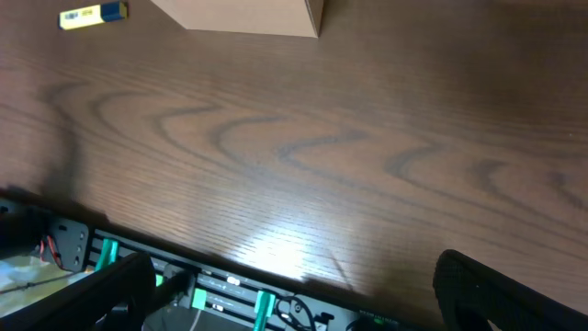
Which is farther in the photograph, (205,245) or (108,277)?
(205,245)

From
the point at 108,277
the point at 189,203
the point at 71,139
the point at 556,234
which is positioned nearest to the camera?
the point at 108,277

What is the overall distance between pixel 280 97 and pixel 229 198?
5.88 inches

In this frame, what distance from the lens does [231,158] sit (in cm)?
40.1

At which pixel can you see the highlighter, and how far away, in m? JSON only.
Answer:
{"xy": [92, 14], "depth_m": 0.433}

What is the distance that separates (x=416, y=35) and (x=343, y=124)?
5.38 inches

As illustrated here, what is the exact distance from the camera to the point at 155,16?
42.9cm

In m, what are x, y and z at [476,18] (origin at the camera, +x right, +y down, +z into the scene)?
(0.215, -0.168, 0.342)

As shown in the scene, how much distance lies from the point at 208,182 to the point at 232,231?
74mm

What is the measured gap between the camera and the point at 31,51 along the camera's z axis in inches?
18.71

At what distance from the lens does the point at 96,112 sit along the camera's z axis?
44.7 cm

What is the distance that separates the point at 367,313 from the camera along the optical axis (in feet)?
1.104

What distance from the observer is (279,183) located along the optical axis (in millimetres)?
386

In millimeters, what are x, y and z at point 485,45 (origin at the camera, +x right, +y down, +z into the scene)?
(223, -136, 339)

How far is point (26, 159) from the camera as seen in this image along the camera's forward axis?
474 mm

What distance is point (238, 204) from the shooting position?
1.305ft

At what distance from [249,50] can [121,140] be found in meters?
0.230

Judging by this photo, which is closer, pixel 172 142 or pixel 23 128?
pixel 172 142
